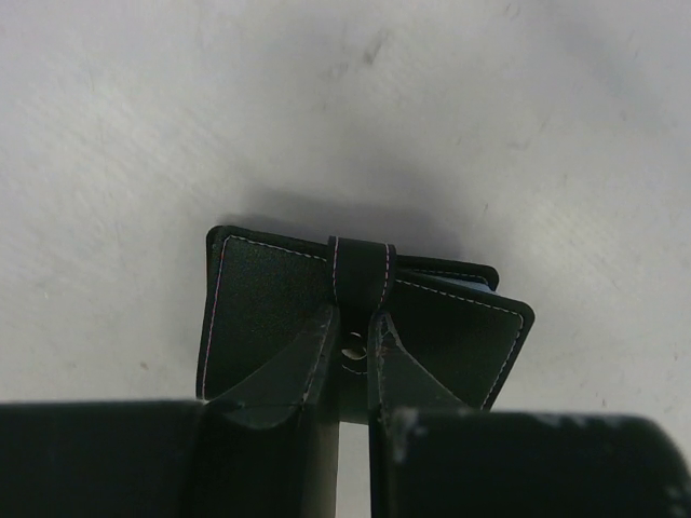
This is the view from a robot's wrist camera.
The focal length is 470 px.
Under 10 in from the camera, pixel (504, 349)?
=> yep
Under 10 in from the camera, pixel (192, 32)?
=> yep
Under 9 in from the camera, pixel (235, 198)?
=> yep
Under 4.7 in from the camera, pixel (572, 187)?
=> nope
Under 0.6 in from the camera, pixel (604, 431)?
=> nope
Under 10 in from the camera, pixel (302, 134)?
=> yep
